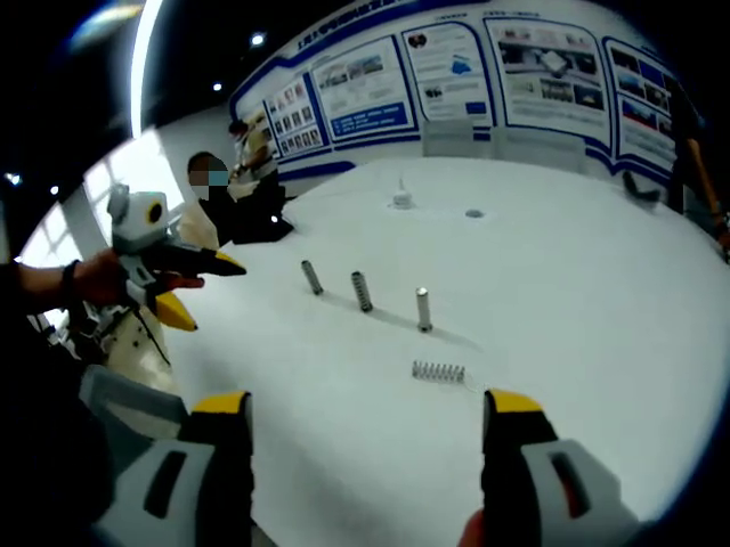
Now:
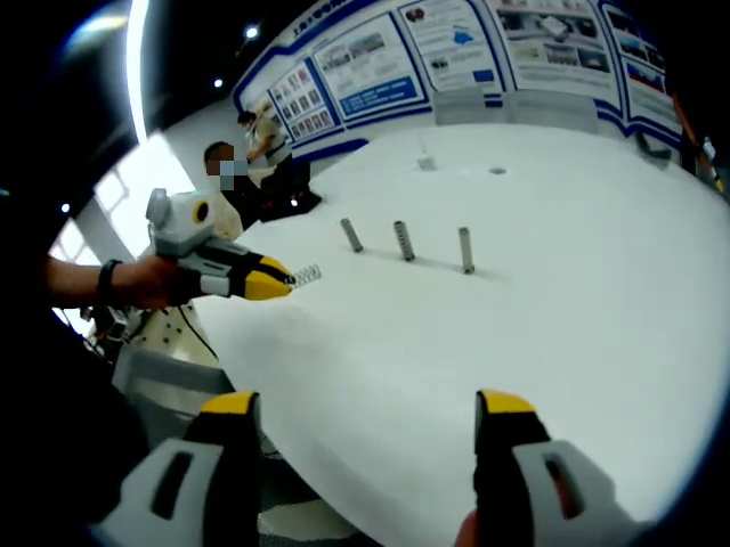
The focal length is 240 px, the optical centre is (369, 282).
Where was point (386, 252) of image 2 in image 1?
[344, 299]
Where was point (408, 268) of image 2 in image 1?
[364, 320]
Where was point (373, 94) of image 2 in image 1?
[364, 117]
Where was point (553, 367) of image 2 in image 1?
hidden
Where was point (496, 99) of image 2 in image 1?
[485, 132]
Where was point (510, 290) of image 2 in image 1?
[467, 354]
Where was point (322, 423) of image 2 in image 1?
[266, 468]
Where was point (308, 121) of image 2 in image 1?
[298, 138]
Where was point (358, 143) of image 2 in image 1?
[344, 165]
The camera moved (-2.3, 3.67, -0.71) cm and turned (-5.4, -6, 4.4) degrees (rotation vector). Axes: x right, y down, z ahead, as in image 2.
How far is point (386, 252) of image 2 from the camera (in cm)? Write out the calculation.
In image 1: (344, 299)
Lens distortion: small
Corrected for the turn = (344, 299) rotated by (5.4, 6, -4.4) degrees = (370, 277)
Shift in y = 277 - 252 = 25 px
Pixels from centre = 277 - 282 = -5 px
Depth = (focal length × move down - pixels from centre × move ahead) / shift = (240 × 3.67 - (-5) × (-0.71)) / 25 = (880.8 - 3.55) / 25 = 877.25 / 25 = 35.1 cm
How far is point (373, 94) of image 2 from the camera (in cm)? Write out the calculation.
In image 1: (364, 117)
Lens distortion: too large to triangulate
Estimated depth ≈ 193.8 cm
